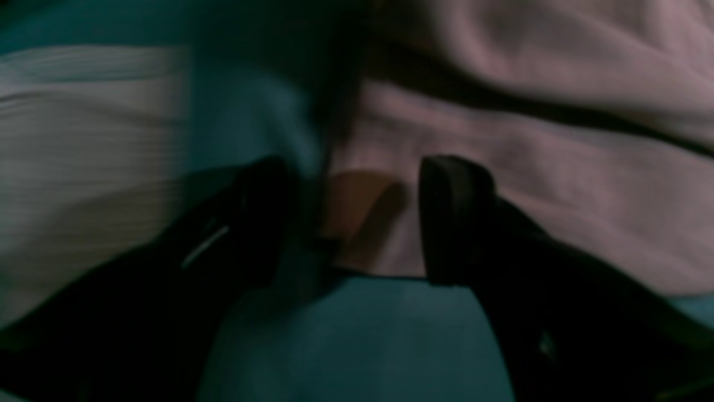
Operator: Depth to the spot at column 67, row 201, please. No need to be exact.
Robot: 9 centimeters
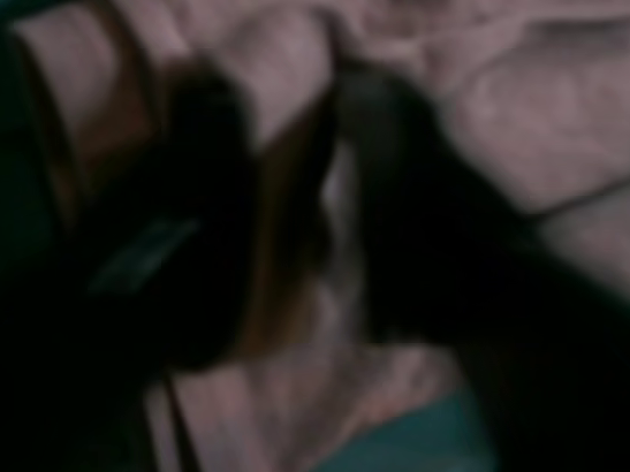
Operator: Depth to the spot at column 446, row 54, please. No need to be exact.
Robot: 17 centimeters
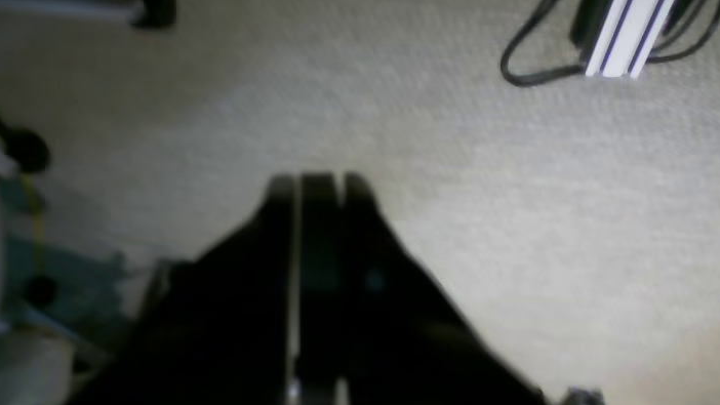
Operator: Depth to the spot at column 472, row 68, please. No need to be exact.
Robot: 75 centimeters
